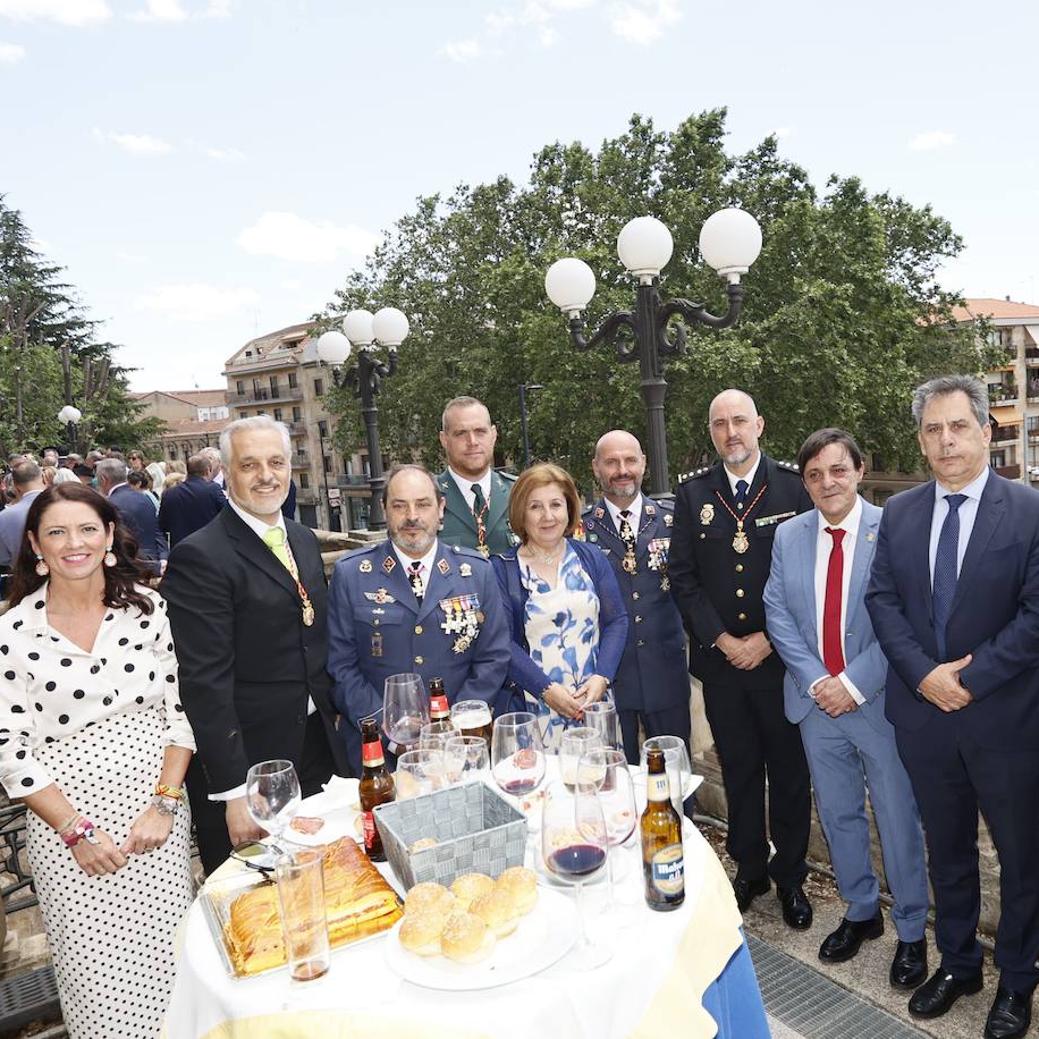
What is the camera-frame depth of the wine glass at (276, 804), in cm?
240.2
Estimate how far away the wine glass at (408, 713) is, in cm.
281.1
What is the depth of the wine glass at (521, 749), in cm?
259.2
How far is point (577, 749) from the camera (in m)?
2.604
